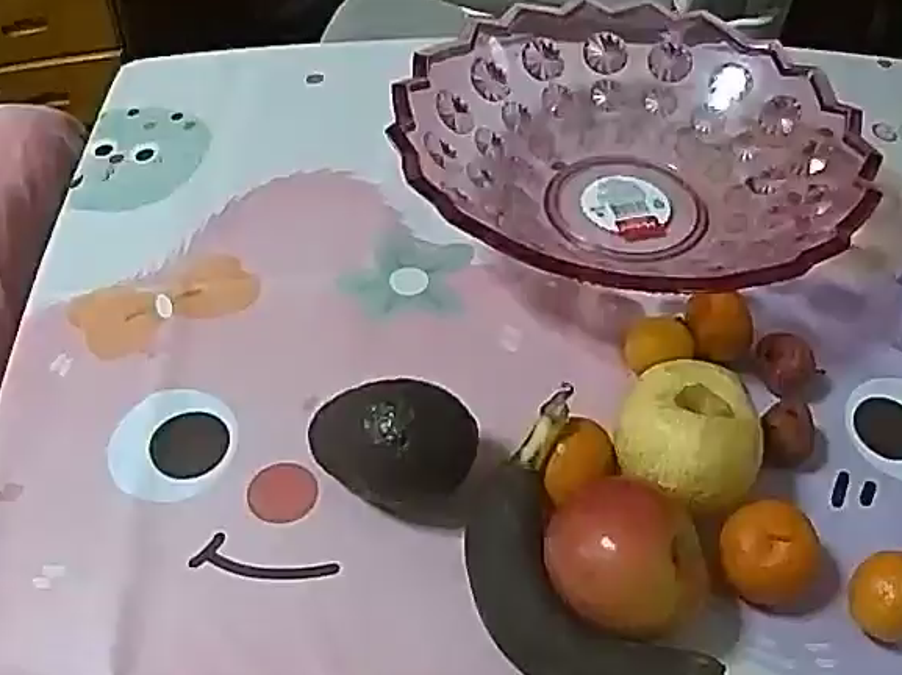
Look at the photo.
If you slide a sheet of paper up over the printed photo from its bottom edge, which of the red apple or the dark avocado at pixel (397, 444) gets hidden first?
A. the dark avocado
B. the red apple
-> B
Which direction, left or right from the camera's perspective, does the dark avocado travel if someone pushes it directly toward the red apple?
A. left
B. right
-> B
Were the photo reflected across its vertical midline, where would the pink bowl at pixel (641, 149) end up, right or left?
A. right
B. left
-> B
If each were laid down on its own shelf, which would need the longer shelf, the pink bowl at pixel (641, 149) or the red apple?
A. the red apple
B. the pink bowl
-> B
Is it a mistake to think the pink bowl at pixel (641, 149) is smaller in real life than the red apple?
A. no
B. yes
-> B
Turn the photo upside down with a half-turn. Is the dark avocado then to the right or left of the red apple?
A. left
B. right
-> B
